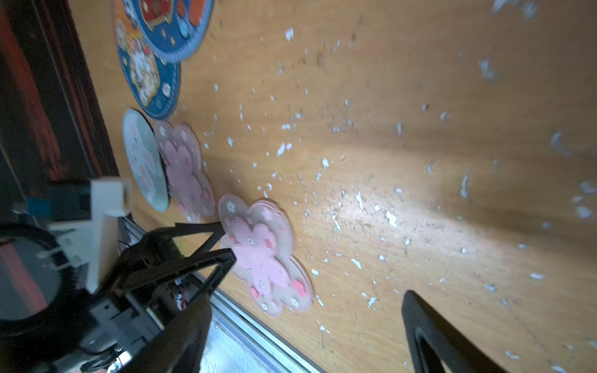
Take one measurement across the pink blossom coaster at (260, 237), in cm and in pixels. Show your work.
Actual size ~ 13.1 cm
Opposite edges: (244, 201), (282, 311)
Apparent size = sqrt((282 - 244)**2 + (311 - 201)**2) = 116 px
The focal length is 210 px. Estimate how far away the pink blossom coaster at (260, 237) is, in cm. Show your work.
Depth = focal length * actual size / apparent size = 210 * 13.1 / 116 = 23.7 cm
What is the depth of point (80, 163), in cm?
51.0
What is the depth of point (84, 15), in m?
0.365
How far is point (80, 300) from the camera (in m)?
0.168
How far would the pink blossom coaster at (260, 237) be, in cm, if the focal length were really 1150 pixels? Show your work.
Depth = focal length * actual size / apparent size = 1150 * 13.1 / 116 = 129.9 cm
